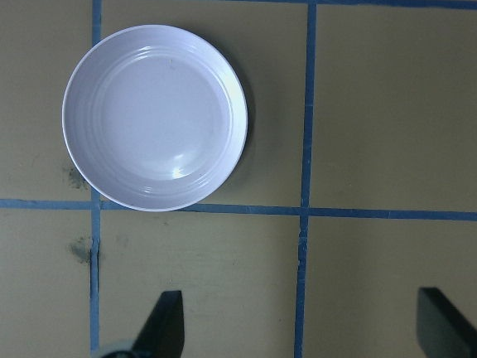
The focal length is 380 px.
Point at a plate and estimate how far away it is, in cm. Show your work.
Pixel: (155, 107)
Opposite edges: (62, 118), (247, 118)
Apparent size = 247 - 62 = 185 px
True size ≈ 19.7 cm
Distance = focal length * true size / apparent size = 380 * 19.7 / 185 = 40.5 cm
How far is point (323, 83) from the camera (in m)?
0.43
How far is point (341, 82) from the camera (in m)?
0.43
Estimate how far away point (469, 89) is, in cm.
43.4
